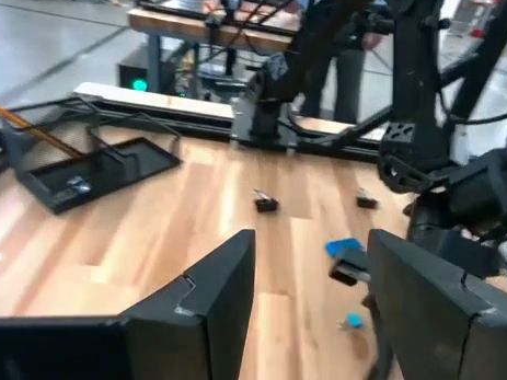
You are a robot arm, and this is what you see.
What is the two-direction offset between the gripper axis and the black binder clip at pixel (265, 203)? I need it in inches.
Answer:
left: 1.6 / down: 5.8
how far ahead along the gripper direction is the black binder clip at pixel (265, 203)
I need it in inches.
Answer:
15.3
